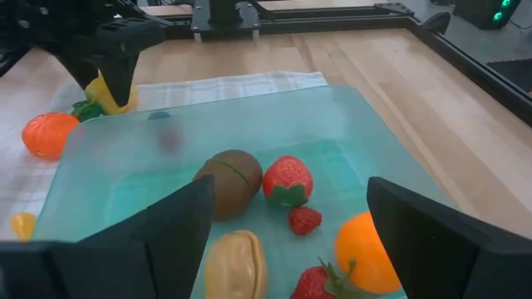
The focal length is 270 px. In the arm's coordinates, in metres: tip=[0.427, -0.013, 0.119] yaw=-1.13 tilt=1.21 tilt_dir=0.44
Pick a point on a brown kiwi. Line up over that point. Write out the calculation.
Brown kiwi: at (231, 178)
Where the gripper would land: below the picture
Gap right in the picture ≈ -0.038 m
Gap up in the picture ≈ 0.075 m
Picture right, in the arm's axes = (cos(yaw), sin(yaw)) = (cos(-1.13), sin(-1.13)) = (0.427, -0.904)
Picture up, in the arm's axes = (-sin(yaw), cos(yaw)) = (0.904, 0.427)
Move = gap right × picture right + gap up × picture up = -0.038 × (0.427, -0.904) + 0.075 × (0.904, 0.427) = (0.052, 0.066) m
Goal = tip + move = (0.427, -0.013) + (0.052, 0.066) = (0.479, 0.053) m
Distance to move = √(0.052² + 0.066²) = 0.084 m
Lined up to begin with (within 0.02 m)? 0.084 ≥ 0.02, so no
